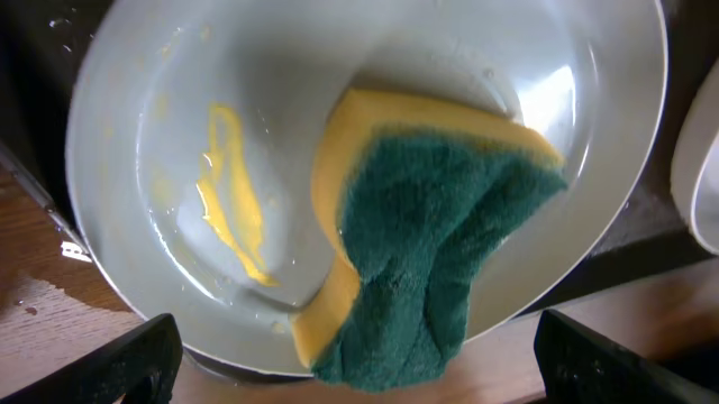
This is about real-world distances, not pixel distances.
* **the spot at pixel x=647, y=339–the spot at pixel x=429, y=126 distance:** 32.2 centimeters
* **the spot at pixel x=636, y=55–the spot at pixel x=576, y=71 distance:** 1.8 centimeters
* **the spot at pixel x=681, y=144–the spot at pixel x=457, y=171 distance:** 12.8 centimeters
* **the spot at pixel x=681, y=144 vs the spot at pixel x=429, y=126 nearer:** the spot at pixel x=429, y=126
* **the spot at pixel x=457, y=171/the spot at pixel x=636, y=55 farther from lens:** the spot at pixel x=636, y=55
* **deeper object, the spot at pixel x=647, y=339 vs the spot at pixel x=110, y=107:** the spot at pixel x=647, y=339
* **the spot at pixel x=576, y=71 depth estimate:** 12.9 centimeters
